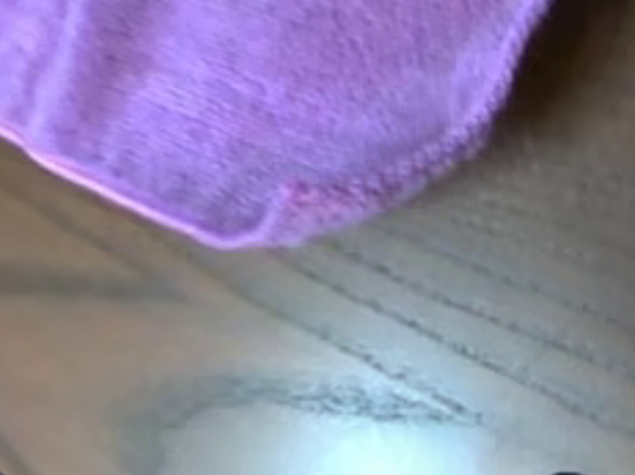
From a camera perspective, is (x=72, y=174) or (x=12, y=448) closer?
(x=72, y=174)

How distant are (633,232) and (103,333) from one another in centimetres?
14.0

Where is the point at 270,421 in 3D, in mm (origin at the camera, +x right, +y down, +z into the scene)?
(-12, 44, 217)

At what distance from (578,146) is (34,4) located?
0.16 m

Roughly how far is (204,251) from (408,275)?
5.5cm

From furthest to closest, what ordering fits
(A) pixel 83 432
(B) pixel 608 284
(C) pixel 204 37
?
(A) pixel 83 432 → (C) pixel 204 37 → (B) pixel 608 284

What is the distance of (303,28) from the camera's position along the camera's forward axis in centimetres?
21.1

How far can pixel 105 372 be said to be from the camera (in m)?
0.24

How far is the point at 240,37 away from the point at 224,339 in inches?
2.96

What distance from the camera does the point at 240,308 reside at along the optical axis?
221mm

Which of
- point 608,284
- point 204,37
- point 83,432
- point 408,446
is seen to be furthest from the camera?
point 83,432

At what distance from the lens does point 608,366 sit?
0.588 ft

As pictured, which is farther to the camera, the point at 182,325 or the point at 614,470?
the point at 182,325

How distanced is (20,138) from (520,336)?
151 mm

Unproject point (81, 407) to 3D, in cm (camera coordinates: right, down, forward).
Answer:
(-6.6, 4.8, 24.7)

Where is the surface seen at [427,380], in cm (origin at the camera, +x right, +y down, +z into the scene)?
(2.4, 3.1, 19.7)

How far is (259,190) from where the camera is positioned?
0.701 feet

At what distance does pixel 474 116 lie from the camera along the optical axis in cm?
18.8

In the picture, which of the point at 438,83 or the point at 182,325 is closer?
the point at 438,83

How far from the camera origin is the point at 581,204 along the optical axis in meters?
0.18

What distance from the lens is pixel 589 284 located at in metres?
0.18

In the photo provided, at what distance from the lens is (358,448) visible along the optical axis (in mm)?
206

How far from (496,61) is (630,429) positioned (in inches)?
3.06
